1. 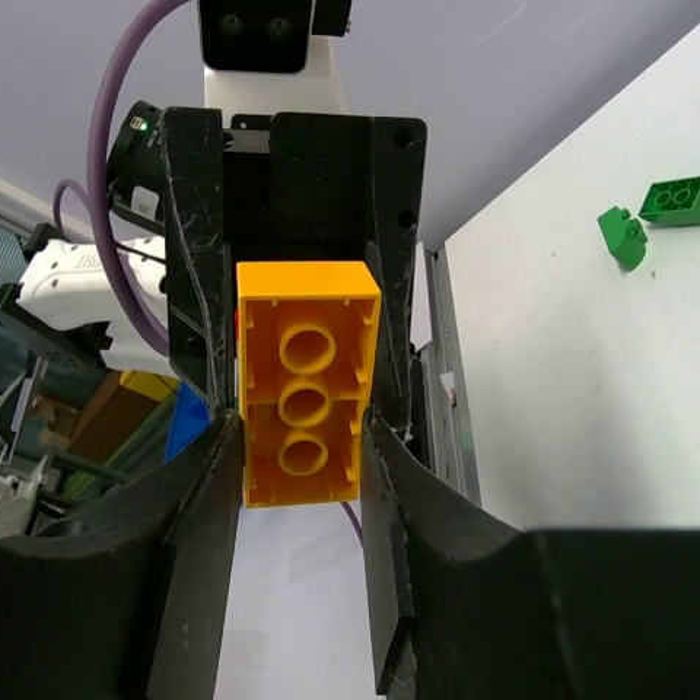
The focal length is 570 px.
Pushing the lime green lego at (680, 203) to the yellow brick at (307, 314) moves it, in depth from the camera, closer
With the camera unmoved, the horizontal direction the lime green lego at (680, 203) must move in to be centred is left.
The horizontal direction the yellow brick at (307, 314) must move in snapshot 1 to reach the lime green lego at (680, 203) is right.
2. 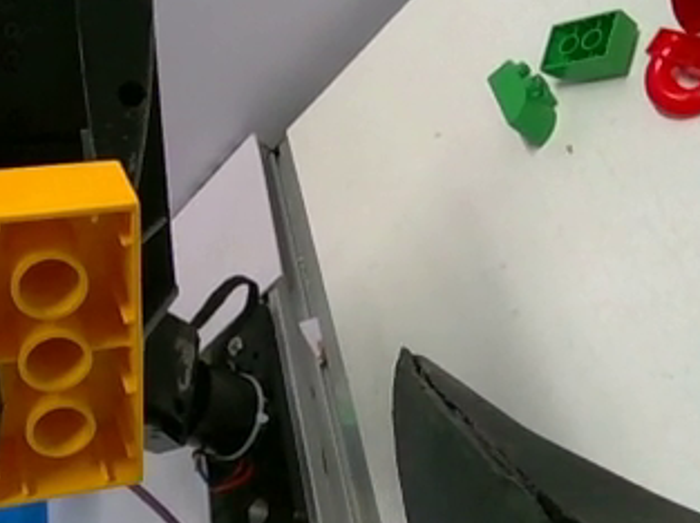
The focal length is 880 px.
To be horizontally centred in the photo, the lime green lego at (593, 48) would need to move left.
